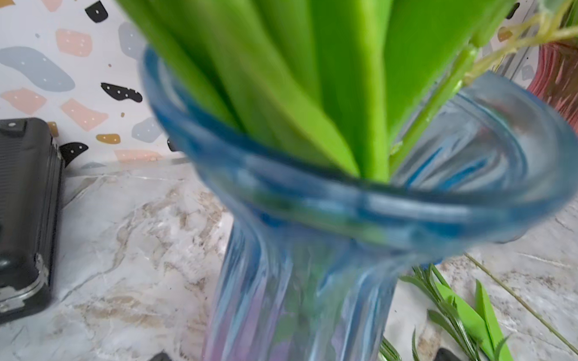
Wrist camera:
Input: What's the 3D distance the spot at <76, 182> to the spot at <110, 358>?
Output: Roughly 9.0 in
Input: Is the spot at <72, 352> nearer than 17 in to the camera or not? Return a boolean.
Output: True
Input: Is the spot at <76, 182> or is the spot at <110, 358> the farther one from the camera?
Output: The spot at <76, 182>
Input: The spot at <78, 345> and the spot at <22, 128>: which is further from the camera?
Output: The spot at <22, 128>
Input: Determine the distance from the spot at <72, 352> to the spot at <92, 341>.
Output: Roughly 0.5 in
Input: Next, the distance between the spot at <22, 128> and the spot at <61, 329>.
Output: Roughly 8.2 in
